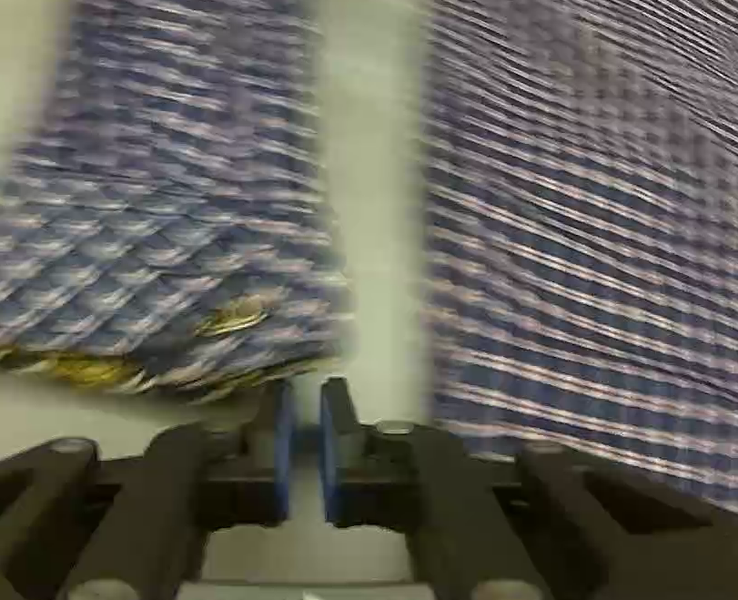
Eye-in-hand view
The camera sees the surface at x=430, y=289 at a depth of 0.21 metres.
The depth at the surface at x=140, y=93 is 0.20 metres.
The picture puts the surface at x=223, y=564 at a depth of 0.15 metres.
